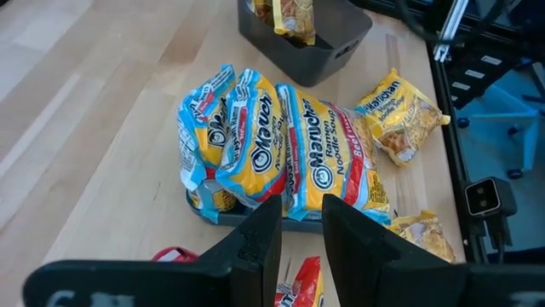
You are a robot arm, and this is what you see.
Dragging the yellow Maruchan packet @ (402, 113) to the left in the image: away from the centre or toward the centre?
Toward the centre.
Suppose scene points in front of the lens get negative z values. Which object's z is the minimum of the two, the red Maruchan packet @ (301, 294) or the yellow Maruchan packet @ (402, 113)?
The yellow Maruchan packet.
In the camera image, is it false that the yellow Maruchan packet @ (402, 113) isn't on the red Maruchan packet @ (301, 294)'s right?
Yes.
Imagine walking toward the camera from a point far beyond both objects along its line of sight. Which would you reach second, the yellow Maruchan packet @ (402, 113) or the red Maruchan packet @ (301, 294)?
The red Maruchan packet.
